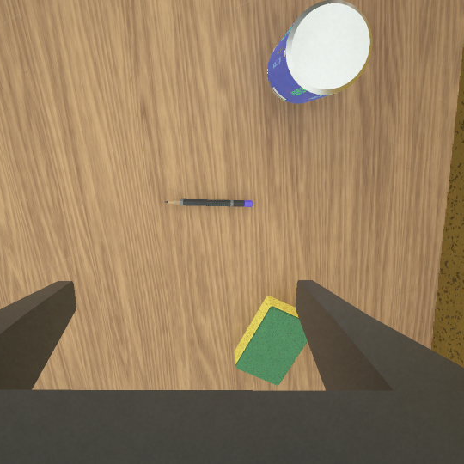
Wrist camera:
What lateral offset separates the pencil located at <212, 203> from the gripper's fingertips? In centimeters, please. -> Right: 1.6 cm.
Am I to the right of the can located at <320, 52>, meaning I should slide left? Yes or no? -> No.
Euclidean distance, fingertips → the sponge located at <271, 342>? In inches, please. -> About 13.7 in.
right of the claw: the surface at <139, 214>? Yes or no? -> No.
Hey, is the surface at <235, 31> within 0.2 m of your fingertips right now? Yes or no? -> No.
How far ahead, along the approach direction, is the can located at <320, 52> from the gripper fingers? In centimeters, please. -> About 19.1 cm.
